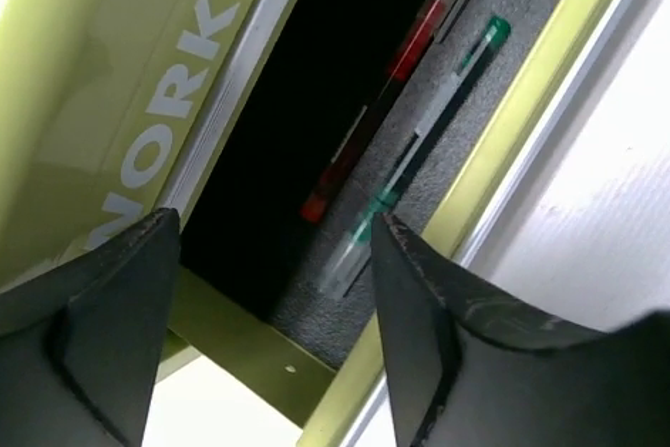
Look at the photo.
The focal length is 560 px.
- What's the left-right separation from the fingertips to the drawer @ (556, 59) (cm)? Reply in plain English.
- From here, 8.9 cm to the right.
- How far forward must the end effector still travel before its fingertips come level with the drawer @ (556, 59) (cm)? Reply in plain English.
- I'd say 5.6 cm.
